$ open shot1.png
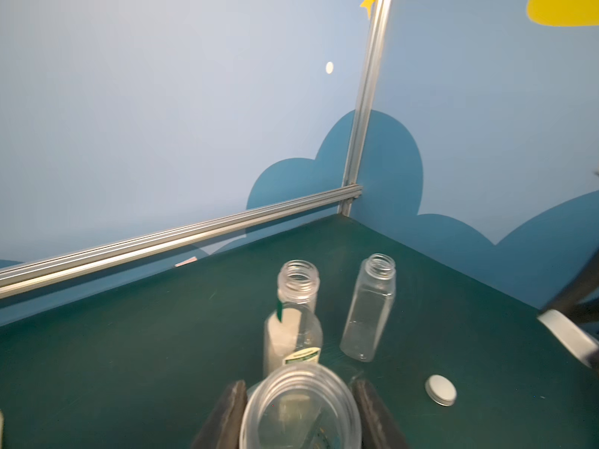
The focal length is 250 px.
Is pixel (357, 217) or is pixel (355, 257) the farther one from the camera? Pixel (357, 217)
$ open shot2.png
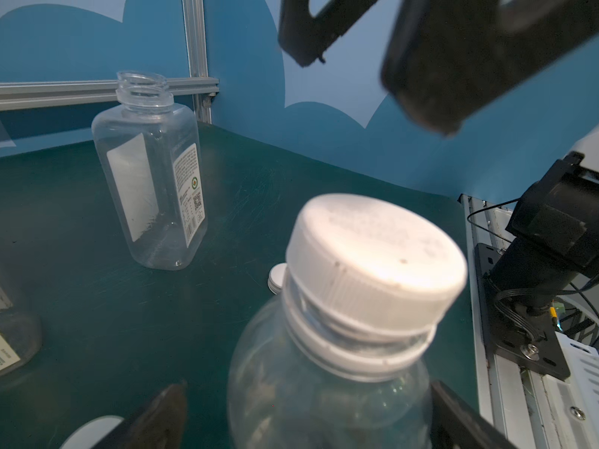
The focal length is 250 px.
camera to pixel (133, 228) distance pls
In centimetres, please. 23.1 centimeters
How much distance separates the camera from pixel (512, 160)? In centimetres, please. 45.7 centimeters
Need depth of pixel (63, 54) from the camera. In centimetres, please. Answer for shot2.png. 46.0 centimeters
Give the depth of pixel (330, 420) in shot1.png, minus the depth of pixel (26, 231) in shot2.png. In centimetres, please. -20.3 centimeters
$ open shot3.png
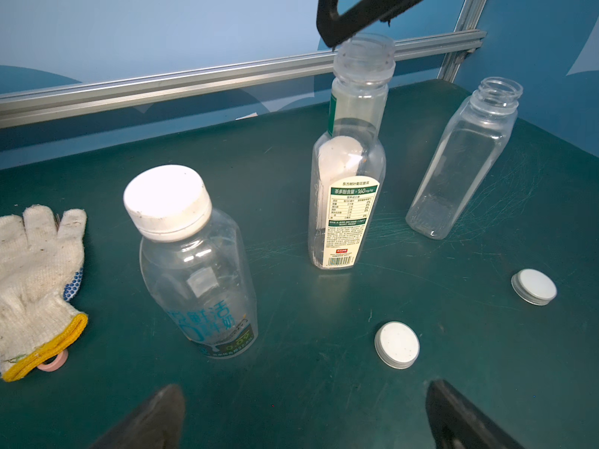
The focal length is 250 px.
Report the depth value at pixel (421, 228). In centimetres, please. 32.1 centimeters
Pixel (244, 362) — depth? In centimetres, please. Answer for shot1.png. 36.1 centimeters
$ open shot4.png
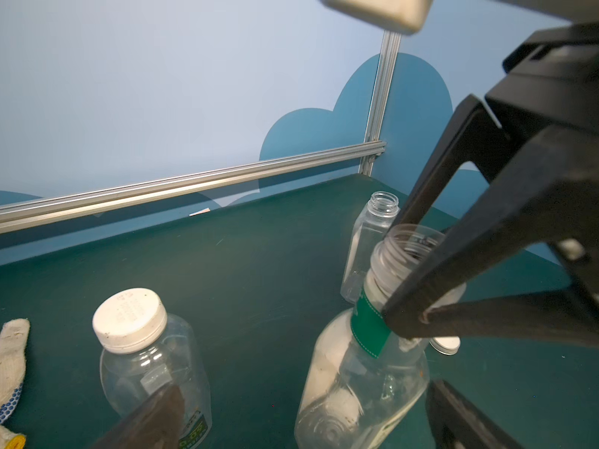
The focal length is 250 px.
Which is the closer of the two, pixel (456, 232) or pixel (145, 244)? Pixel (456, 232)
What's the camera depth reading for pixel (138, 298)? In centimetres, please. 15.9 centimeters
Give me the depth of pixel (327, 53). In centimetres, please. 62.5 centimeters
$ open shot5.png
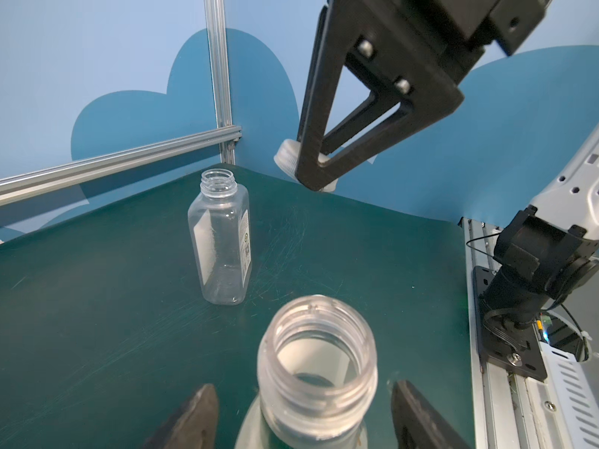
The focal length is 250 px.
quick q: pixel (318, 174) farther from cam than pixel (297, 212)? No
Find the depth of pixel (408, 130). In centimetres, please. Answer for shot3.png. 49.6 centimeters
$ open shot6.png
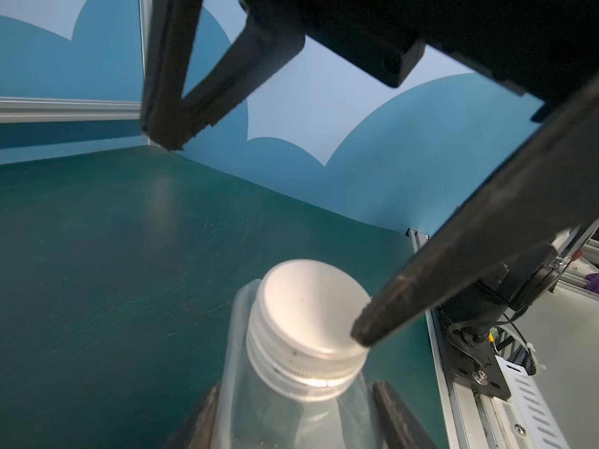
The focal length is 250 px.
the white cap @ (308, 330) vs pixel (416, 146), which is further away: Pixel (416, 146)
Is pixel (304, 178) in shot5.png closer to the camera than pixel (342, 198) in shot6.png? Yes
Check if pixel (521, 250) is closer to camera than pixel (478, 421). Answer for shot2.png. No
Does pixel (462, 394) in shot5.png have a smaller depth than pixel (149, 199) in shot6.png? Yes
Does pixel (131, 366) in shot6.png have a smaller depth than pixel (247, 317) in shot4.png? Yes
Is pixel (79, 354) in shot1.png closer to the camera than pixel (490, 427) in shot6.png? No
